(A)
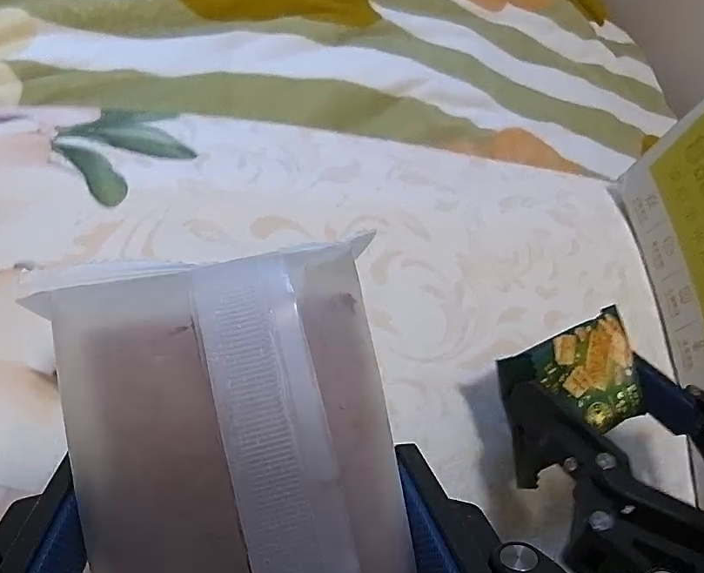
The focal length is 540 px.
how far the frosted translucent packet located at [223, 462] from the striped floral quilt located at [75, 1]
0.584 m

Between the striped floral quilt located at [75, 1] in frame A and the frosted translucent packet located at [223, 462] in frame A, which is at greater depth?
the striped floral quilt

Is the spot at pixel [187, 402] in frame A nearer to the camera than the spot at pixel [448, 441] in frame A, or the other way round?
the spot at pixel [187, 402] in frame A

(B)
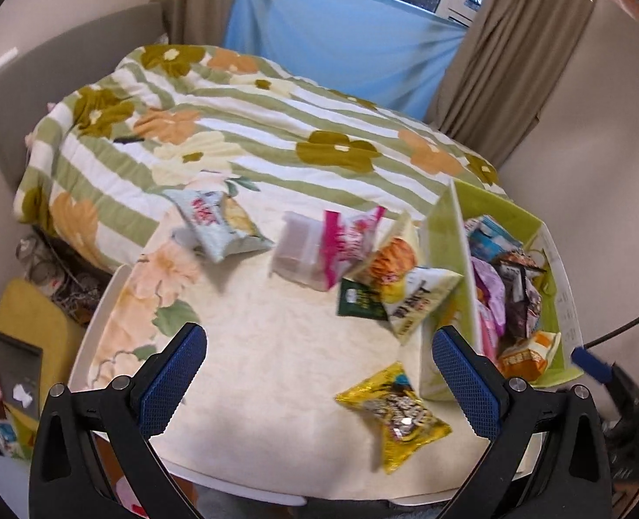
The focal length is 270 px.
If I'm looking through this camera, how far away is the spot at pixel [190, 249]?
0.338 m

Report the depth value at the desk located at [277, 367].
0.288 m

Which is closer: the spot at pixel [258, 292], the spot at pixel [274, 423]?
the spot at pixel [274, 423]

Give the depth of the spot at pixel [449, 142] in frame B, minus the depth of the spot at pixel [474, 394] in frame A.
0.925 m

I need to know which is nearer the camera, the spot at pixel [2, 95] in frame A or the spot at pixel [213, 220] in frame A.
the spot at pixel [213, 220] in frame A

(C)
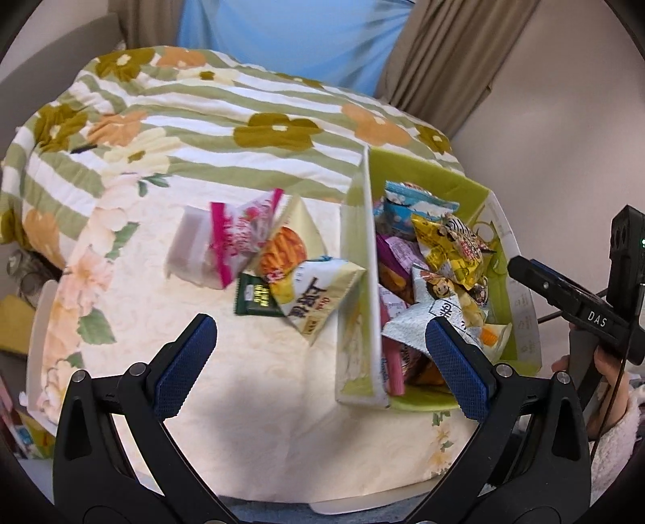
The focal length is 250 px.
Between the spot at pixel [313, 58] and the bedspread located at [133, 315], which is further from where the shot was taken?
the spot at pixel [313, 58]

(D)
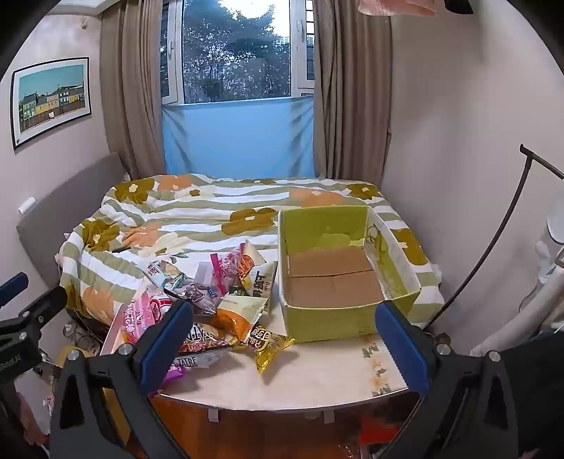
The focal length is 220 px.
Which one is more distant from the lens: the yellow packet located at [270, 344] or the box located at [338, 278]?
the box

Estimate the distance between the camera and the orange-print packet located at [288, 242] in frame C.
0.243 m

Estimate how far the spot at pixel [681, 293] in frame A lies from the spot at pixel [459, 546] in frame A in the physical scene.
0.291 m

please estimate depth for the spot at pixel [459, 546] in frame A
0.082 m

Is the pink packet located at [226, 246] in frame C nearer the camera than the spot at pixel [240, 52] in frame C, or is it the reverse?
the pink packet located at [226, 246] in frame C

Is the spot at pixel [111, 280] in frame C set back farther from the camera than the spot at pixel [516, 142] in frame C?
no

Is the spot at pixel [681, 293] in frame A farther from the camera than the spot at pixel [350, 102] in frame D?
no

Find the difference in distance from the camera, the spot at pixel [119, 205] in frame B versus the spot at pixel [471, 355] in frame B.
0.473 m

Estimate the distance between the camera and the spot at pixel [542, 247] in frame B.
0.387 m

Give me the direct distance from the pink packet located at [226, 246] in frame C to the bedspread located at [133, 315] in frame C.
0.152 m

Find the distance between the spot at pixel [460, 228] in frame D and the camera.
0.730 m

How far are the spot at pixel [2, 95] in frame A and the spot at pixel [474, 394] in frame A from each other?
0.468 m

